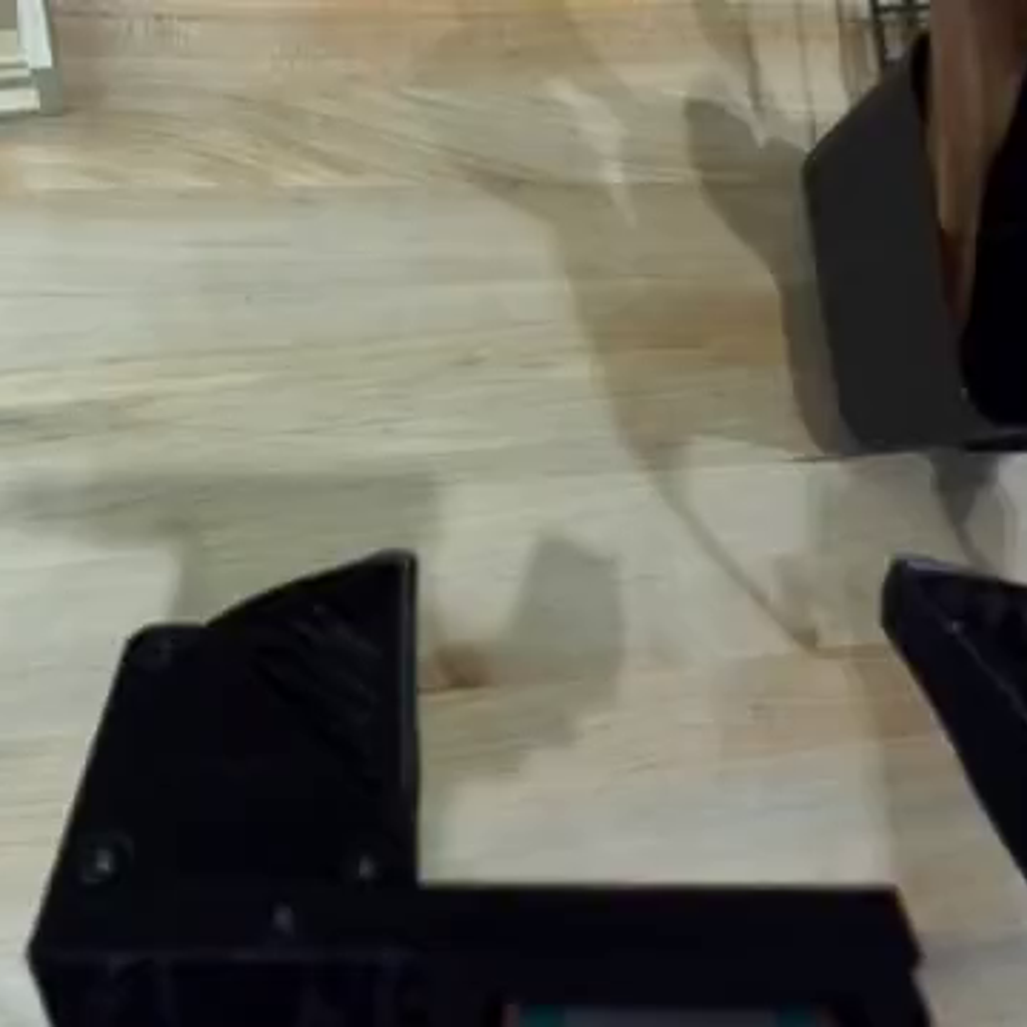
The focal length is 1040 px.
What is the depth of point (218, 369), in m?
0.450
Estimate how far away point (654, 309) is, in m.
0.493
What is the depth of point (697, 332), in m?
0.496
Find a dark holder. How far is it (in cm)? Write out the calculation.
Location: (925, 397)
Edge pixels: (910, 60), (972, 443)
Span in the image = sqrt((972 - 910)^2 + (443 - 60)^2) = 388 px
Physical span: about 14.8 cm
Distance from the camera = focal length * physical span / span in the image = 1040 * 14.8 / 388 = 39.7 cm
